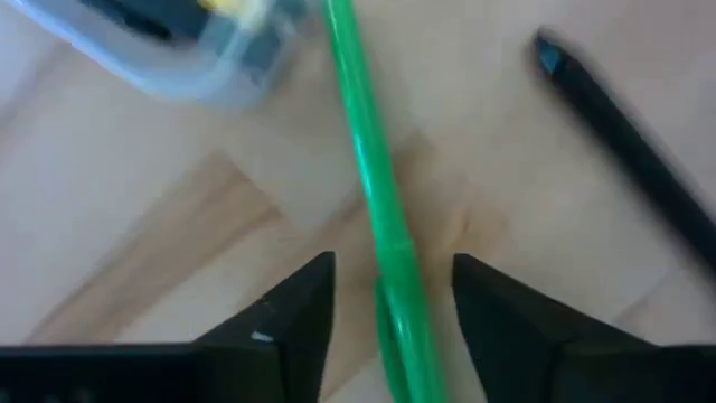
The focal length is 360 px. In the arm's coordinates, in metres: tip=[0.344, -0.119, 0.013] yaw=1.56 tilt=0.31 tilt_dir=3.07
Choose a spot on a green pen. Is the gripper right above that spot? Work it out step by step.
Green pen: at (408, 352)
Where the gripper would land: (394, 269)
Error right in the image ~ 0.003 m
Error up in the image ~ -0.022 m
Image right, in the arm's axes = (cos(yaw), sin(yaw)) = (cos(1.56), sin(1.56)) = (0.011, 1.000)
Image up, in the arm's axes = (-sin(yaw), cos(yaw)) = (-1.000, 0.011)
Move = error right * image right + error up * image up = 0.003 * (0.011, 1.000) + (-0.022) * (-1.000, 0.011) = (0.022, 0.003) m
Goal = tip + move = (0.344, -0.119) + (0.022, 0.003) = (0.366, -0.116) m
Length of the move = sqrt(0.022**2 + 0.003**2) = 0.022 m
Lined up (within 0.02 m)? 0.022 >= 0.02, so no
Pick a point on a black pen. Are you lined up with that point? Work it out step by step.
Black pen: at (615, 132)
Where the gripper would land: (394, 269)
Error right in the image ~ 0.067 m
Error up in the image ~ 0.041 m
Image right, in the arm's axes = (cos(yaw), sin(yaw)) = (cos(1.56), sin(1.56)) = (0.011, 1.000)
Image up, in the arm's axes = (-sin(yaw), cos(yaw)) = (-1.000, 0.011)
Move = error right * image right + error up * image up = 0.067 * (0.011, 1.000) + 0.041 * (-1.000, 0.011) = (-0.040, 0.067) m
Goal = tip + move = (0.344, -0.119) + (-0.040, 0.067) = (0.304, -0.052) m
Length of the move = sqrt((-0.040)**2 + 0.067**2) = 0.078 m
Lined up (within 0.02 m)? 0.078 >= 0.02, so no
